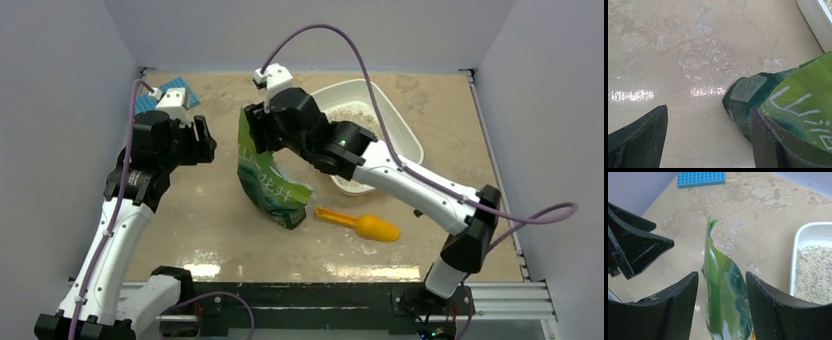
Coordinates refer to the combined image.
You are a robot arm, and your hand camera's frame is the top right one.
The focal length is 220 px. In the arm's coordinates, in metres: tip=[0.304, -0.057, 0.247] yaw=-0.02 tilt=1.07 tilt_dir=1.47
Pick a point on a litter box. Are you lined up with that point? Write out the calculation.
Litter box: at (811, 10)
Going straight down, the gripper lands at: (692, 119)
Offset right in the picture ~ 0.210 m
Offset up in the picture ~ 0.197 m
Picture right, in the arm's axes = (cos(yaw), sin(yaw)) = (cos(-0.02), sin(-0.02)) = (1.000, -0.020)
Picture up, in the arm's axes = (-sin(yaw), cos(yaw)) = (0.020, 1.000)
Move = offset right * picture right + offset up * picture up = 0.210 * (1.000, -0.020) + 0.197 * (0.020, 1.000) = (0.214, 0.193) m
New position = tip + move = (0.304, -0.057) + (0.214, 0.193) = (0.518, 0.136) m
Distance to move = sqrt(0.214**2 + 0.193**2) = 0.288 m
Lined up (within 0.02 m)? 0.288 >= 0.02, so no
